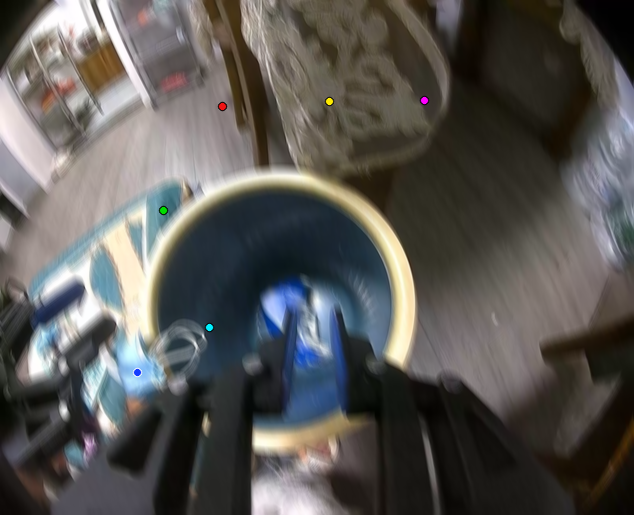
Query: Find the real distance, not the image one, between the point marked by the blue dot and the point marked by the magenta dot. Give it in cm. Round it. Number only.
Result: 31
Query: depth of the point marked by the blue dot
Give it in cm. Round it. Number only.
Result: 16
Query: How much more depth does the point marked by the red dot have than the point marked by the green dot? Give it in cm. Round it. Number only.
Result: 52
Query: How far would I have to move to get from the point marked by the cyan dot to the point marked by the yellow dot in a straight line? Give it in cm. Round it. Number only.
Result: 28
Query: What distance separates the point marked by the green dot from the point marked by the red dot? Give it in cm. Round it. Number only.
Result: 79
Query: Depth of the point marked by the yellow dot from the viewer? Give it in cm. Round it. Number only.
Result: 14
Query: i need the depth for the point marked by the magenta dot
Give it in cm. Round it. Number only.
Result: 12
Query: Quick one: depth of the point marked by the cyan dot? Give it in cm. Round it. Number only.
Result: 28
